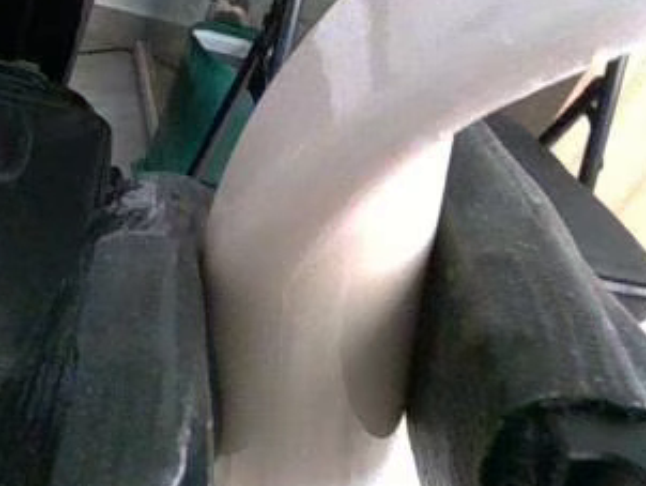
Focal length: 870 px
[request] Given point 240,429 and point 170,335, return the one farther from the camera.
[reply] point 240,429
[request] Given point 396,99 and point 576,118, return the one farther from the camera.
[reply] point 576,118
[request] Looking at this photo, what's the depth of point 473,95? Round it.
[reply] 7 cm
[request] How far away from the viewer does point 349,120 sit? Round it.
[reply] 6 cm
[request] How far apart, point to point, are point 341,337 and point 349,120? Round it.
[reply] 2 cm
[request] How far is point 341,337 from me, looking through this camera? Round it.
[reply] 7 cm
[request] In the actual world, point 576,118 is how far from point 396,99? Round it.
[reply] 116 cm
